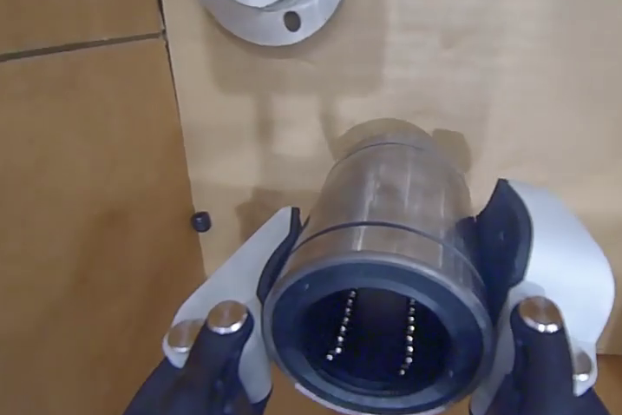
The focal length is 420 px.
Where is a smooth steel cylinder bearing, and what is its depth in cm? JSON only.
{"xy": [337, 319], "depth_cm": 10.9}
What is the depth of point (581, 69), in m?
0.148
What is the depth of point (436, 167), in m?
0.124
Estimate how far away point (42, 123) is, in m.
0.107
